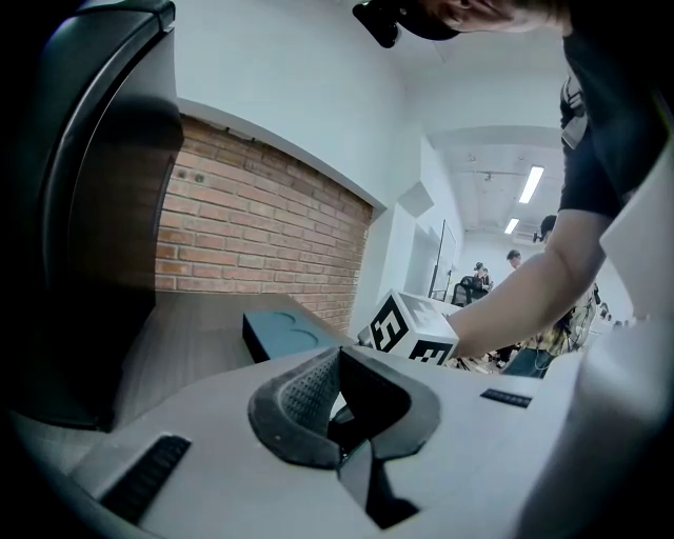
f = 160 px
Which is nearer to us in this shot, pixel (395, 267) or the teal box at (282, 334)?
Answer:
The teal box at (282, 334)
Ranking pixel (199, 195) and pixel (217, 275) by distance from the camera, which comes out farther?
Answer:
Pixel (217, 275)
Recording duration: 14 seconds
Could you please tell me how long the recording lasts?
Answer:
14 seconds
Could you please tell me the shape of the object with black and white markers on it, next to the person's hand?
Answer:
A cube
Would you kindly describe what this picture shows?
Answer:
A fisheye view from a gripper shows a blue-green box on a table by a brick wall, a person's arm reaching in beside a black-and-white marker cube, and other people in a bright room behind.
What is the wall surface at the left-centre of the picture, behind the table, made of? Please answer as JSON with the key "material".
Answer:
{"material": "brick"}
